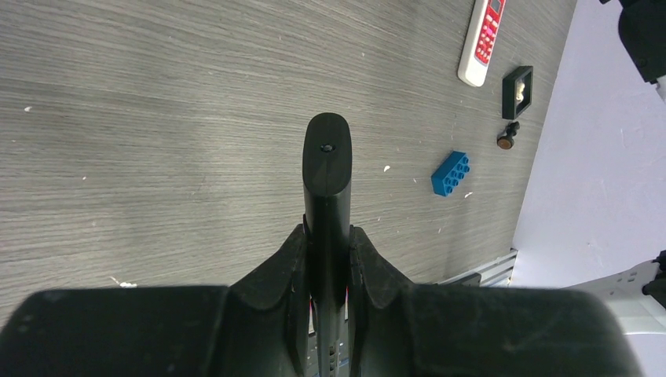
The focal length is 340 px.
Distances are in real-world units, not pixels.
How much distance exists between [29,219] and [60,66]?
0.292 ft

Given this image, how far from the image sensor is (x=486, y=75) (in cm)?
50.5

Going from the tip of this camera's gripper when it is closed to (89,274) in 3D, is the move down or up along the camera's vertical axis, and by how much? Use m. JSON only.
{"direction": "down", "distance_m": 0.037}

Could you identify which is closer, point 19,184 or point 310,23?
point 19,184

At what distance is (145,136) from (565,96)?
2.642 ft

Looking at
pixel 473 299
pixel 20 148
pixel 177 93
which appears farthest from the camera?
pixel 177 93

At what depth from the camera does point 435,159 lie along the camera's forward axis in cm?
46.7

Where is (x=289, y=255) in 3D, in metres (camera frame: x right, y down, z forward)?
(-0.013, 0.020, 0.104)

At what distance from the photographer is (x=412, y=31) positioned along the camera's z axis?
1.218ft

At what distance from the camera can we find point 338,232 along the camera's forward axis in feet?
0.329

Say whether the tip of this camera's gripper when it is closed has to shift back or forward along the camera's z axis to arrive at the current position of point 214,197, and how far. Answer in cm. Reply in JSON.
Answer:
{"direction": "forward", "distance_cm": 11.5}

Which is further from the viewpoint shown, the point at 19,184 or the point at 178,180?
the point at 178,180

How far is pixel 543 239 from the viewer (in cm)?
75.2

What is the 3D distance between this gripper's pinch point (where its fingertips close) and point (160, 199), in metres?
0.149

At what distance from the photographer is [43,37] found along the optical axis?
178mm

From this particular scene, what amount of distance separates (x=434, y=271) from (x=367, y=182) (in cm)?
25.4

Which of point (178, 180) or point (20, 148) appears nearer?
point (20, 148)

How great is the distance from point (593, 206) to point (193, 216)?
0.768 meters

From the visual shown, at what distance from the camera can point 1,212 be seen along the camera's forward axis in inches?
7.26

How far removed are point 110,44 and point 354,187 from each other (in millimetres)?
247

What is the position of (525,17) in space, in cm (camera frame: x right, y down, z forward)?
(31.2, -27.9, 54.5)

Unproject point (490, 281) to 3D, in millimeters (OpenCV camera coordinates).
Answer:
(345, 202, 738)

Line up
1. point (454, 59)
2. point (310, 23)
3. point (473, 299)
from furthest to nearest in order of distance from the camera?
point (454, 59), point (310, 23), point (473, 299)

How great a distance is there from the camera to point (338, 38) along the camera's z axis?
30.8 centimetres

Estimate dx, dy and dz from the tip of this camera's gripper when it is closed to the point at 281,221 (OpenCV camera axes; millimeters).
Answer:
(-45, 12, 166)

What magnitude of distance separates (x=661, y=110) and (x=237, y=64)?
0.762 meters

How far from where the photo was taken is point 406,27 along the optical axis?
0.363m
